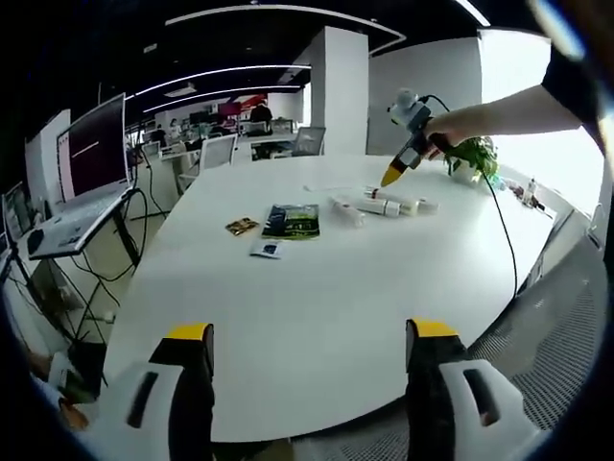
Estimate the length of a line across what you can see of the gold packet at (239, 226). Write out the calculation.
True size ≈ 6.3 cm
Edge pixels: (229, 231), (254, 220)
Size in pixels = √((254 − 229)² + (231 − 220)²) = 27 px
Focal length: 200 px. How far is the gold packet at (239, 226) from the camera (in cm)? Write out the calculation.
Distance from the camera = focal length × true size / size in pixels = 200 × 6.3 / 27 = 46.7 cm
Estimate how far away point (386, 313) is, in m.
0.24
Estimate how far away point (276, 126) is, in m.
3.48
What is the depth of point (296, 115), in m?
5.09
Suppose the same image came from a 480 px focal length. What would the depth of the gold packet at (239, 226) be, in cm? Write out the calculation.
Distance from the camera = focal length × true size / size in pixels = 480 × 6.3 / 27 = 112.0 cm
